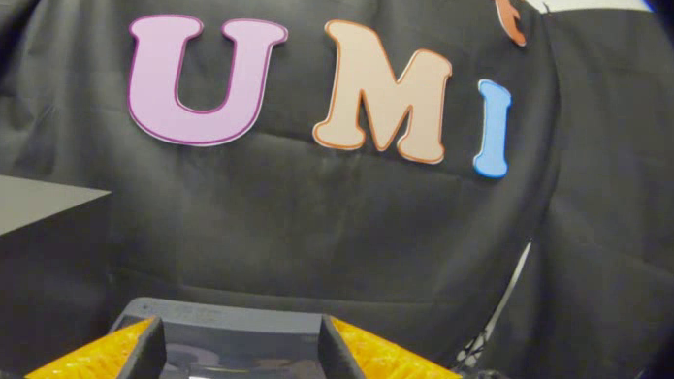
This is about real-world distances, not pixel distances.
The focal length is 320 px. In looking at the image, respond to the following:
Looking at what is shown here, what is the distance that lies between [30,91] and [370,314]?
0.909 metres

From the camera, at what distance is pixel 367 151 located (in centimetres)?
59.3

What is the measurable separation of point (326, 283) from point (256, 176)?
0.914 feet

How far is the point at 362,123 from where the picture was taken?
58.0 cm

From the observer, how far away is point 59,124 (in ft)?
1.340

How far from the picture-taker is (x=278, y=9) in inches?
20.25

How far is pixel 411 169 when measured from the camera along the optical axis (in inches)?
24.90

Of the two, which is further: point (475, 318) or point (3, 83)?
point (475, 318)

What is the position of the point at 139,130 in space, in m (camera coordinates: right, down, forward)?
(-0.334, -0.124, 0.463)

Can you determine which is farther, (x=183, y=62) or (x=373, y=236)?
(x=373, y=236)

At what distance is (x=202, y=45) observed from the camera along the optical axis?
480mm

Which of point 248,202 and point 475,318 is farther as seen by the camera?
point 475,318

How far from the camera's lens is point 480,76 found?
0.686 meters

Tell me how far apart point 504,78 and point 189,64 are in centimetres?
75.9

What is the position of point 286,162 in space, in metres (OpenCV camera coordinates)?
(-0.086, -0.054, 0.546)

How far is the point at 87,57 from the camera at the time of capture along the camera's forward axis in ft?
1.363

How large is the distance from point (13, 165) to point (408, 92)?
809 millimetres

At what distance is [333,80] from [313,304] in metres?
0.499

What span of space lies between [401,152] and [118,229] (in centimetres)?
56.0

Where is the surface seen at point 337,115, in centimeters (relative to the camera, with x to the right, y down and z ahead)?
(0.6, -15.1, 56.1)

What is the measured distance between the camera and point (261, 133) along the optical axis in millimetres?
525
